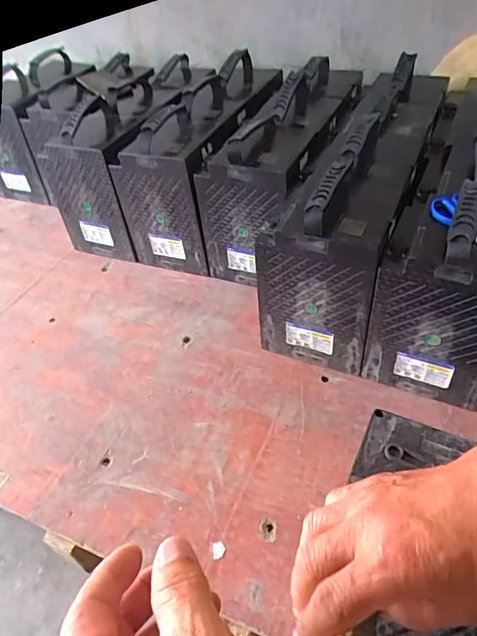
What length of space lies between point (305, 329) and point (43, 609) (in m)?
0.561

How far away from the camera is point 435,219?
2.066 feet

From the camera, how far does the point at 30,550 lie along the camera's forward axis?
0.736 meters

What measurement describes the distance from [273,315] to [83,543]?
42.6 cm

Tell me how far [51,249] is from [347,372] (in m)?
0.754

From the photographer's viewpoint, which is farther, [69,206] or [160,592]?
[69,206]

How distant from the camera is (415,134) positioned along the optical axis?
0.818m

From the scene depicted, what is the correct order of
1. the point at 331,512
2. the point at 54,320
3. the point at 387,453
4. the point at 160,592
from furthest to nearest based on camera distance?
the point at 54,320 → the point at 387,453 → the point at 331,512 → the point at 160,592

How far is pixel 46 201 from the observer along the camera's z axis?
48.65 inches

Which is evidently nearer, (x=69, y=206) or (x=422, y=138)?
(x=422, y=138)

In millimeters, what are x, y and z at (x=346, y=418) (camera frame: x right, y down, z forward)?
(167, 156, 733)

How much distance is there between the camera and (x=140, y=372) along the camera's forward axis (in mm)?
830

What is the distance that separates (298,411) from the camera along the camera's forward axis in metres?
0.745

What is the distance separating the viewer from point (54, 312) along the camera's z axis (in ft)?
3.151

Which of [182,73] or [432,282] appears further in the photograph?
[182,73]

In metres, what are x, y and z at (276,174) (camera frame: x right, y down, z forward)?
(0.062, -0.230, 0.764)

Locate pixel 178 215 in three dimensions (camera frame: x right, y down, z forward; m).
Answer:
(-0.115, -0.195, 0.905)

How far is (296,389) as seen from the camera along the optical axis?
771mm

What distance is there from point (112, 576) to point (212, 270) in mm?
766

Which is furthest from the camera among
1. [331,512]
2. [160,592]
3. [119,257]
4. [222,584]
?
[119,257]

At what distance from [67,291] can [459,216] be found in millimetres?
772

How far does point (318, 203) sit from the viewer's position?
0.628 meters

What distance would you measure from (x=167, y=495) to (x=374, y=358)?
0.368 m
